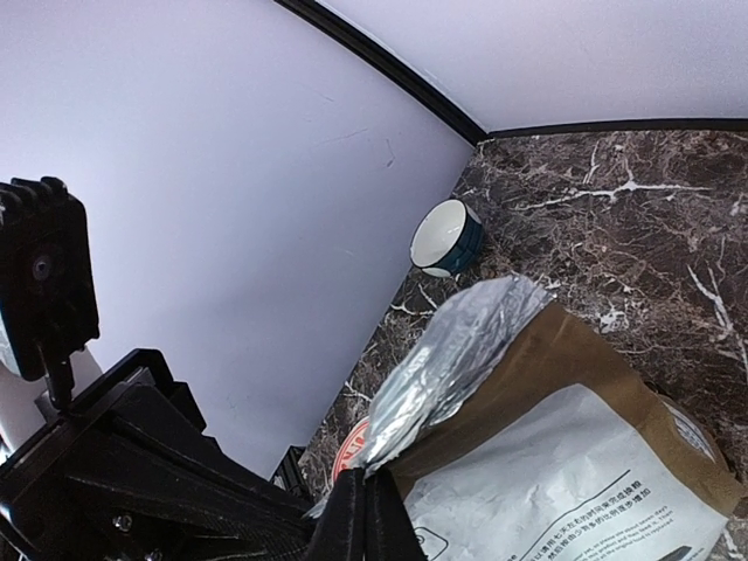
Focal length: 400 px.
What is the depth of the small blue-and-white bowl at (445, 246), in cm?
55.9
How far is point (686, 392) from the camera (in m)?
0.246
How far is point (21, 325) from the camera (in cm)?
7.9
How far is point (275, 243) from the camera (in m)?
0.652
